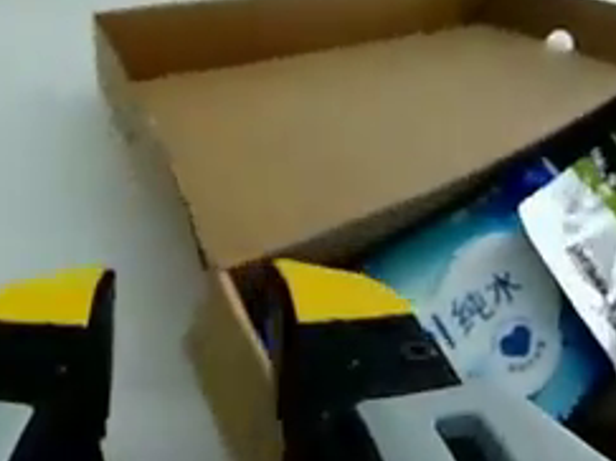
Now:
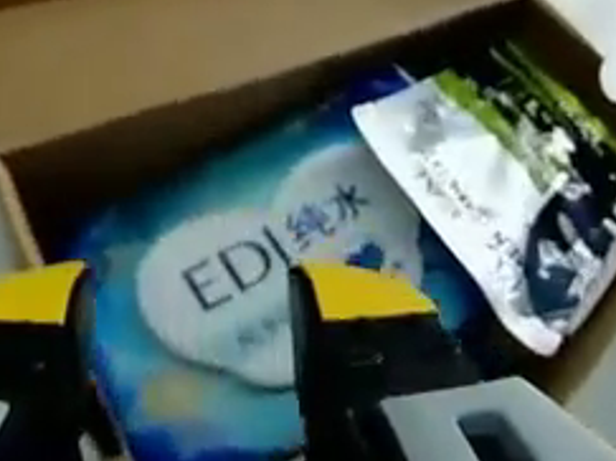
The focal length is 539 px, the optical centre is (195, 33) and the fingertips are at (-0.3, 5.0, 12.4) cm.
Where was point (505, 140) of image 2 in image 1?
out of view
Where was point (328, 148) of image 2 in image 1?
[486, 236]
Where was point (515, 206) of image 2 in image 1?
out of view
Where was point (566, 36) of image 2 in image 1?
out of view
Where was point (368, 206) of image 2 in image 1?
[521, 291]
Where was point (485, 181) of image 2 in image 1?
[615, 265]
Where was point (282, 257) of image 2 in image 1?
[447, 339]
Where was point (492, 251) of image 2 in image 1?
out of view
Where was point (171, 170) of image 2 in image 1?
[350, 259]
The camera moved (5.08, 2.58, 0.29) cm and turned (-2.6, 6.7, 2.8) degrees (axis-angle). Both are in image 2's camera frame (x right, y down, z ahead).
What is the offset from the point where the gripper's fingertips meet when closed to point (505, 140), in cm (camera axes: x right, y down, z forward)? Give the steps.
In image 1: out of view, so can't triangulate
Depth ≈ 20.3 cm
Right of the camera ≈ 13.5 cm
Down from the camera ≈ 4.7 cm
Offset = (right, down, depth) - fingertips = (13.5, 4.7, 20.3) - (-0.3, 5.0, 12.4) = (13.8, -0.3, 7.9) cm
Would closing now pinch that exact spot? no
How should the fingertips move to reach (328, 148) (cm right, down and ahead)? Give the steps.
In image 1: (486, 236)
Lens distortion: too large to triangulate
Depth ≈ 20.5 cm
Right of the camera ≈ 5.2 cm
Down from the camera ≈ 4.5 cm
Offset = (right, down, depth) - fingertips = (5.2, 4.5, 20.5) - (-0.3, 5.0, 12.4) = (5.5, -0.5, 8.1) cm
Would closing now pinch that exact spot? no
